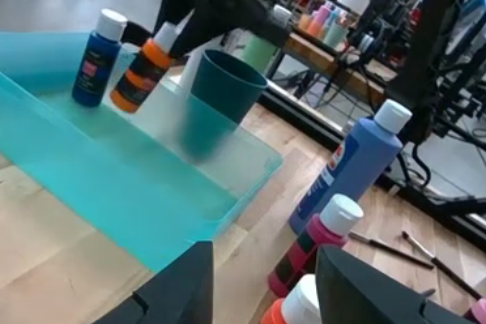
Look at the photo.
How far across, left or right, is the teal tray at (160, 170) from the jaws in cm? -> Seen from the wrist camera, the teal tray is offset from the fingertips by 8.2 cm to the left.
Which horizontal and vertical shift centers the end effector on the small orange bottle at (139, 80) in cm? -> Lining up the fingers on the small orange bottle at (139, 80) means moving them 10.0 cm to the left and 1.6 cm up.
Along the line the hand is pointing, how far ahead of the fingertips does the small orange bottle at (139, 80) lie in cm? -> The gripper's remaining advance to be level with the small orange bottle at (139, 80) is 35.0 cm.
Is the teal tray still farther away than 20 cm along the line the tool tip is pointing? Write 1 for yes and 0 for no. -> 1
